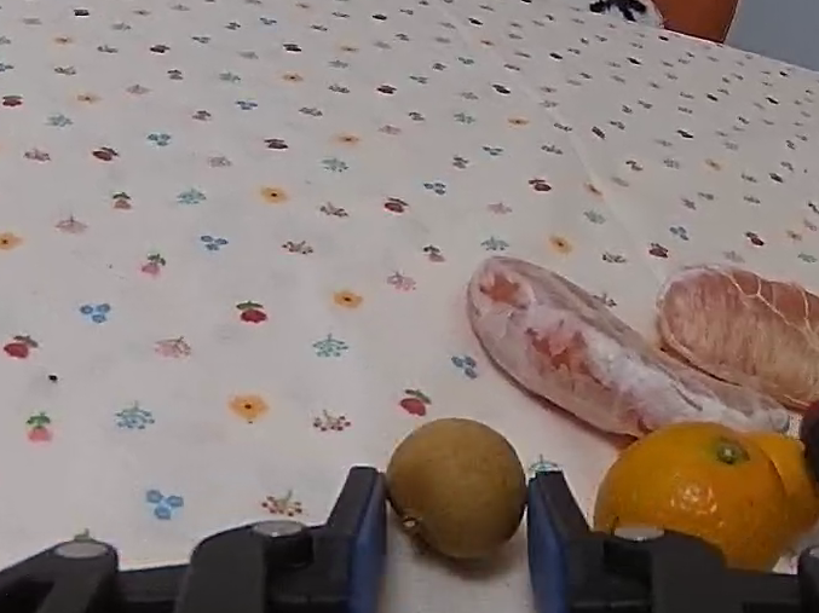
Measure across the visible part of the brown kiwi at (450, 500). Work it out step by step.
True size ≈ 2.6 cm
Opposite edges: (425, 549), (489, 427)
Apparent size = √((489 - 425)² + (549 - 427)²) = 138 px
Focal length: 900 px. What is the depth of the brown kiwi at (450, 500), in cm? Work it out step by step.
Depth = focal length · true size / apparent size = 900 · 2.6 / 138 = 17.0 cm
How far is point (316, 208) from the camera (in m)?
0.255
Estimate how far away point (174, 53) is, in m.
0.316
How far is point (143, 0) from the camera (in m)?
0.355
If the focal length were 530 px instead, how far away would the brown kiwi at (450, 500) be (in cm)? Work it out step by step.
Depth = focal length · true size / apparent size = 530 · 2.6 / 138 = 10.0 cm
